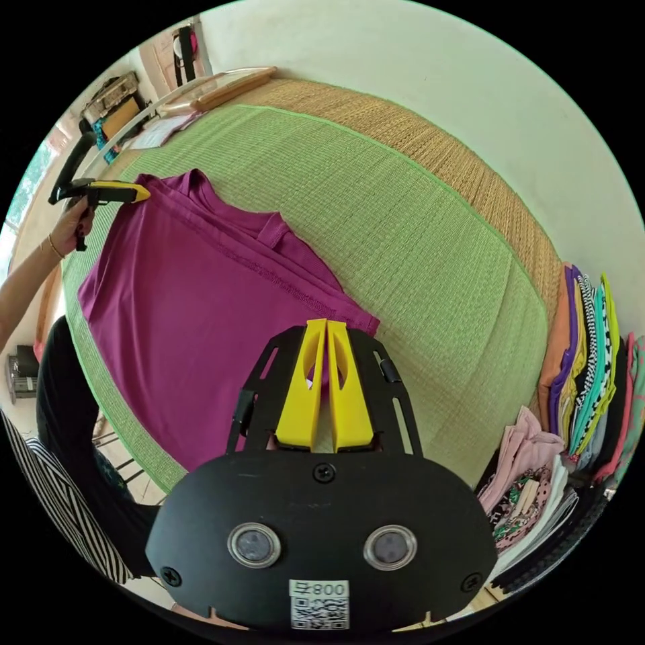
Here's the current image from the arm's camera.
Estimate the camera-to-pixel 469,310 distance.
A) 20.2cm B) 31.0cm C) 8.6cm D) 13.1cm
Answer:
A
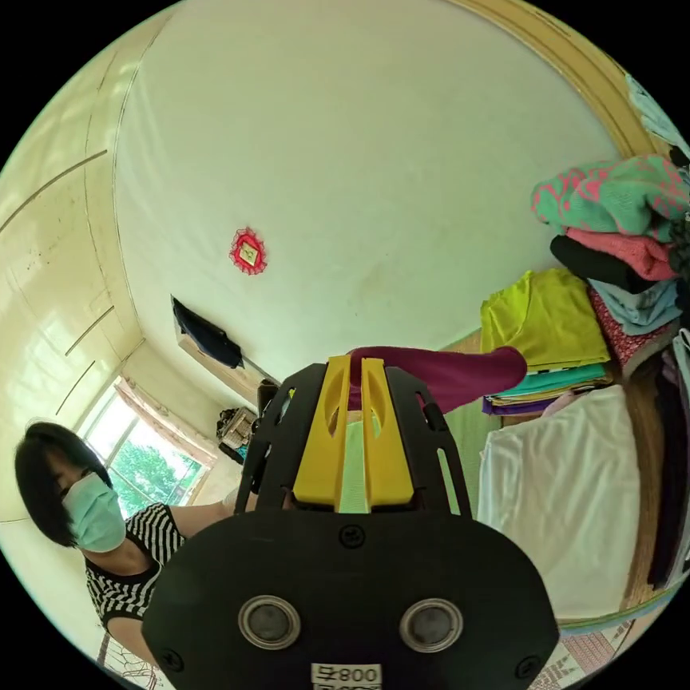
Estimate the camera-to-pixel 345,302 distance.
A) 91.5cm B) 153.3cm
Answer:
A
